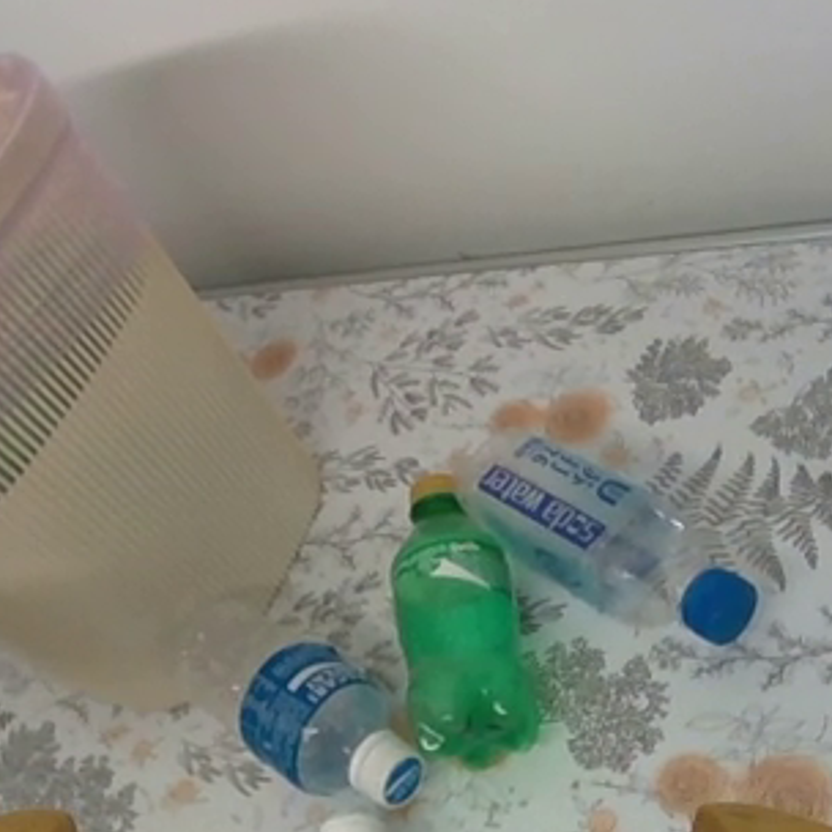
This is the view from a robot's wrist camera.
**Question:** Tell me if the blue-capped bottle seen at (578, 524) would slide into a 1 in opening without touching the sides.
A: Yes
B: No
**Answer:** B

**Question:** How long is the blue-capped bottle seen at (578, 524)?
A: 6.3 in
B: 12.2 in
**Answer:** A

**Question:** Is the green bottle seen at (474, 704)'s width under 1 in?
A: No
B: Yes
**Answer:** A

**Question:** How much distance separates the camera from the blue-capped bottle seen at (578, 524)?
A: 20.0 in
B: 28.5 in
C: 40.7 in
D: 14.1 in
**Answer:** A

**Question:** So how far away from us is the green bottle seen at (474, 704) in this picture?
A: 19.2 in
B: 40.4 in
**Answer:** A

